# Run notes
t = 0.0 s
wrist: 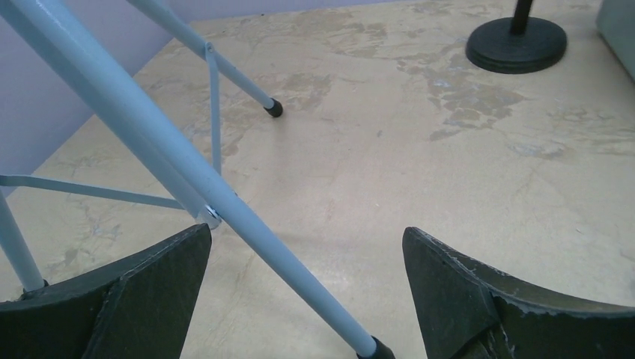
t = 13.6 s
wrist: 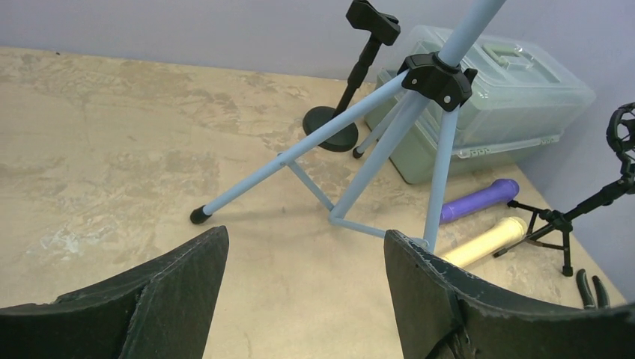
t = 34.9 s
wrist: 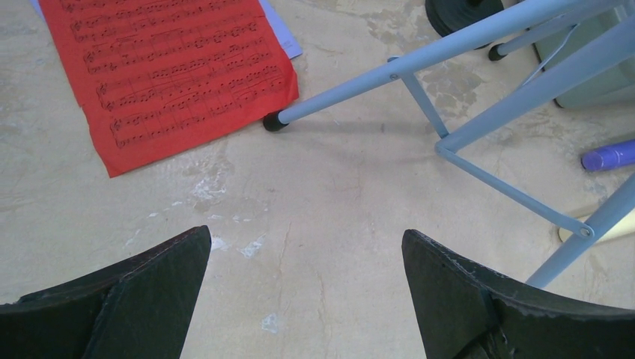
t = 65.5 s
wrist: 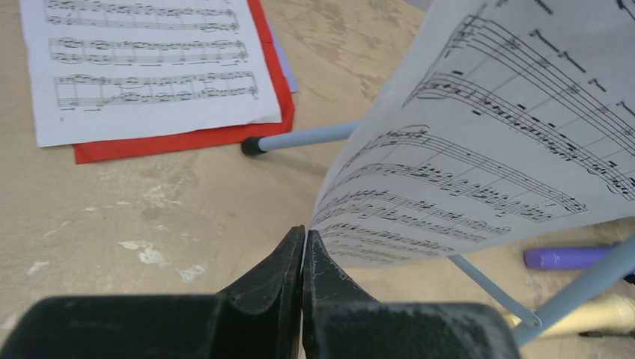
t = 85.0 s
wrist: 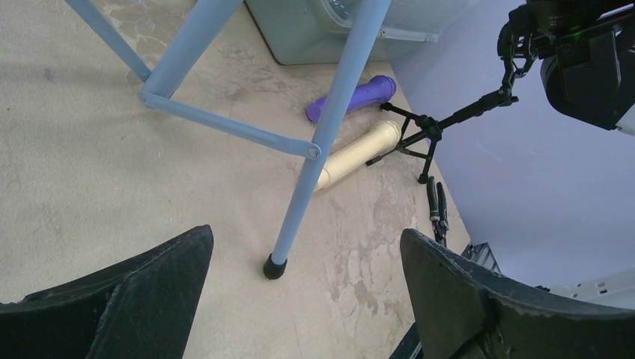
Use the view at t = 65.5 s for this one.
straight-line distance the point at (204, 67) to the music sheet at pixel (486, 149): 11.5 inches
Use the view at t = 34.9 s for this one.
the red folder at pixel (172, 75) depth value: 13.1 inches
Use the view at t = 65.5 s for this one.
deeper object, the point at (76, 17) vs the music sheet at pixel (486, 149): The point at (76, 17)
